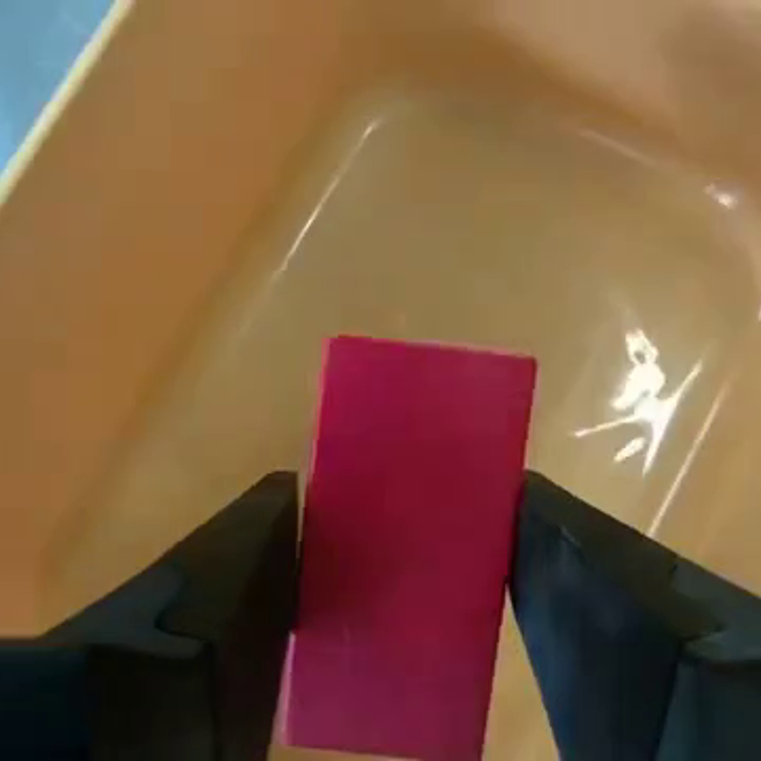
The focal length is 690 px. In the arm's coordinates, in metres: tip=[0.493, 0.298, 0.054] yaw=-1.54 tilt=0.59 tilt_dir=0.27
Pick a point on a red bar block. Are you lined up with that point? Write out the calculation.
Red bar block: at (425, 404)
Where the gripper would land: (405, 505)
Offset right in the image ~ 0.004 m
Offset up in the image ~ 0.012 m
Image right, in the arm's axes = (cos(yaw), sin(yaw)) = (cos(-1.54), sin(-1.54)) = (0.031, -1.000)
Image up, in the arm's axes = (-sin(yaw), cos(yaw)) = (1.000, 0.031)
Move = offset right * image right + offset up * image up = 0.004 * (0.031, -1.000) + 0.012 * (1.000, 0.031) = (0.012, -0.004) m
Goal = tip + move = (0.493, 0.298) + (0.012, -0.004) = (0.505, 0.294) m
Distance to move = sqrt(0.012**2 + (-0.004)**2) = 0.013 m
Lined up (within 0.02 m)? 0.013 < 0.02, so yes
